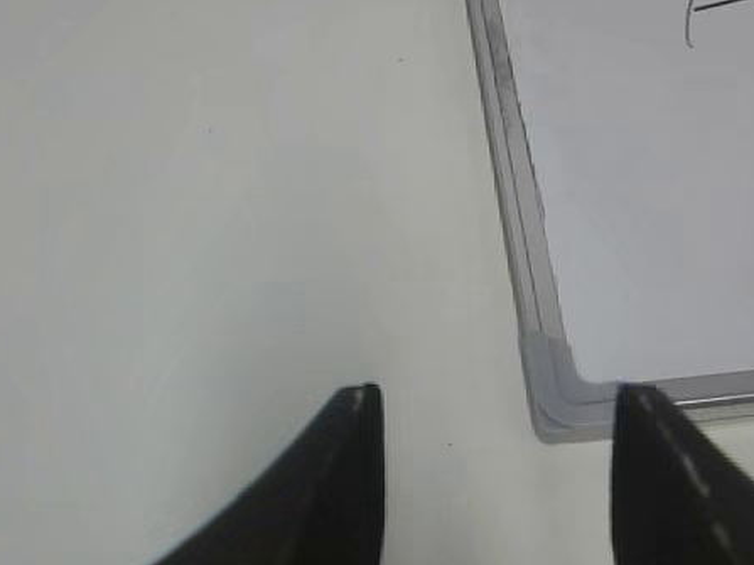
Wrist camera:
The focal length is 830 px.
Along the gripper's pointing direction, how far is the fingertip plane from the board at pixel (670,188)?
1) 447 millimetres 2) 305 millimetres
2
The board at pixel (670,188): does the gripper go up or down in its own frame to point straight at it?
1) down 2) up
1
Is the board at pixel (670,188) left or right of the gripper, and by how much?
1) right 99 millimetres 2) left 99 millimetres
1
